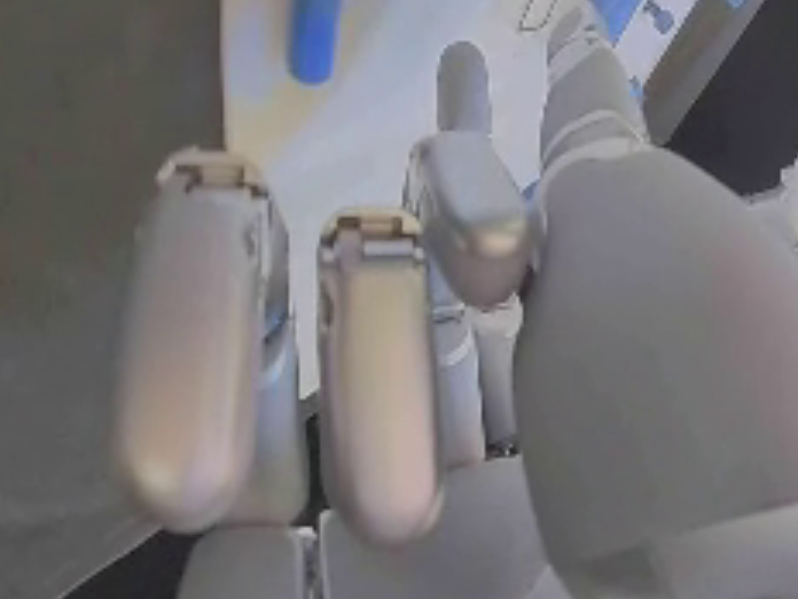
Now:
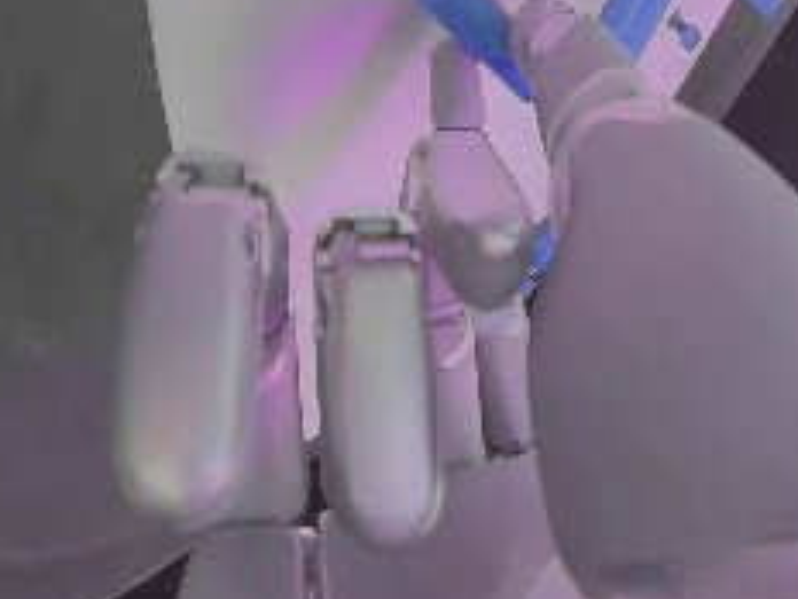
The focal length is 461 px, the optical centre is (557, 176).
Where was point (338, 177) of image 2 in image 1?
[361, 125]
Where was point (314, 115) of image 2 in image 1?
[350, 64]
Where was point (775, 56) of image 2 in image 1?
[740, 48]
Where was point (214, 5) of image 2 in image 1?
out of view
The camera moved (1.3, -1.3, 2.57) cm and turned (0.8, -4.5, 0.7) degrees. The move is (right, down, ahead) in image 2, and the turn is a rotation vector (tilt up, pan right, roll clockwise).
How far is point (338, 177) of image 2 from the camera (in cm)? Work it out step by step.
In image 1: (361, 125)
Lens distortion: too large to triangulate
Depth ≈ 15.1 cm
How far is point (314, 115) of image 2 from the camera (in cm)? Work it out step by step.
In image 1: (350, 64)
Lens distortion: too large to triangulate
Depth ≈ 12.6 cm
